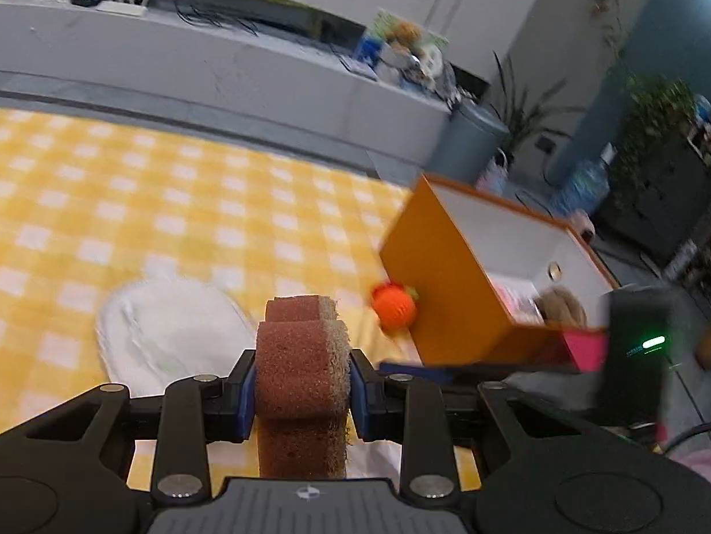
To nest the brown sponge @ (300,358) onto the brownish plush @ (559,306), which horizontal direction must the brown sponge move as the camera sees it: left or right?
1) right 2) left
1)
If the image were flipped top-to-bottom, would the brownish plush lie to the left or right of the orange knitted ball?
1) right 2) left
1)
